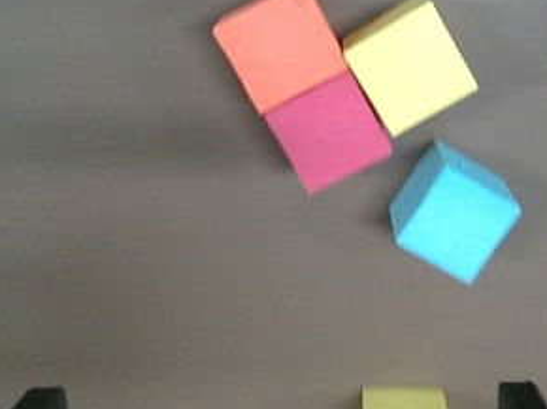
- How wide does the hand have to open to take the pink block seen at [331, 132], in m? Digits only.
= 0.060
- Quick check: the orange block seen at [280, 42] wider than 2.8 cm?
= Yes.
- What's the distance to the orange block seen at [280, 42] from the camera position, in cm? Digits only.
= 43.8
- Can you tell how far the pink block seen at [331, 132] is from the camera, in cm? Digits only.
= 45.4
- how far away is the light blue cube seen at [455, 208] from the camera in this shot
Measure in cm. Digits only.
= 46.7
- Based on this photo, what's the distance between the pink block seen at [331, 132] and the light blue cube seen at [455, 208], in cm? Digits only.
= 9.4
